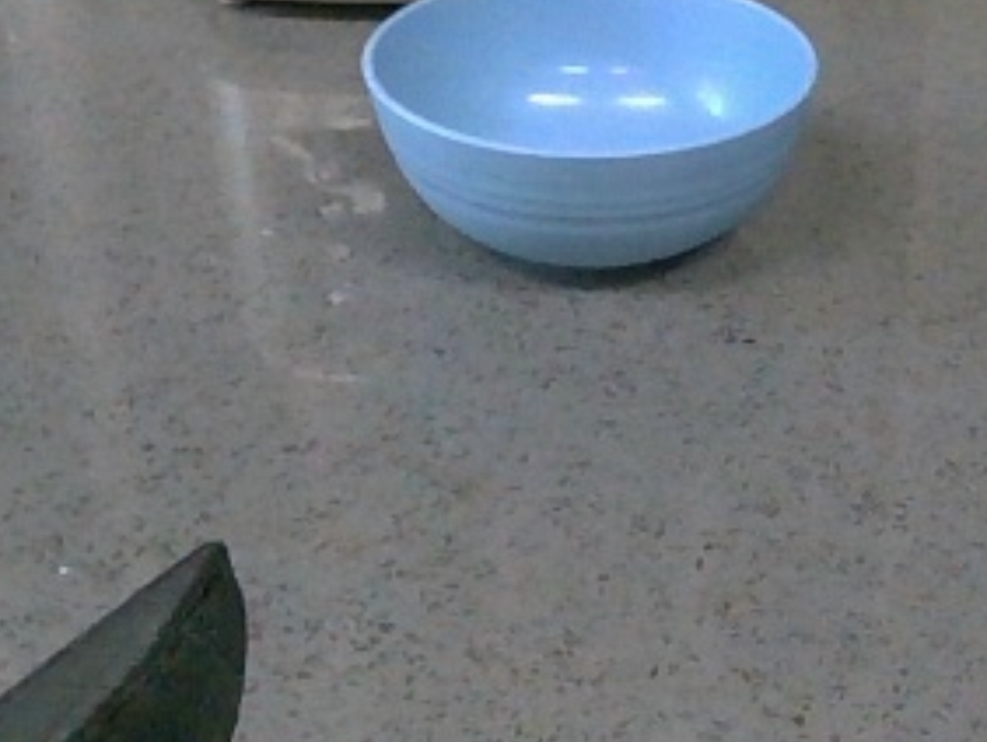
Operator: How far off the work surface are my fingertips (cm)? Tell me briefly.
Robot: The drop is 14.5 centimetres.
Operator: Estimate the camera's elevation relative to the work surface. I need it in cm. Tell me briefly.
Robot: The camera is at 21.7 centimetres.
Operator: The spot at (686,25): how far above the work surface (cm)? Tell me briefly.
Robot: It's 4.5 centimetres up.
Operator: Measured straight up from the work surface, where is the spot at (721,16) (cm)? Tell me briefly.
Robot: Its height is 5.2 centimetres.
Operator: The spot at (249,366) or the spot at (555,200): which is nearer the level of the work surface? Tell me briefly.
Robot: It's the spot at (249,366).
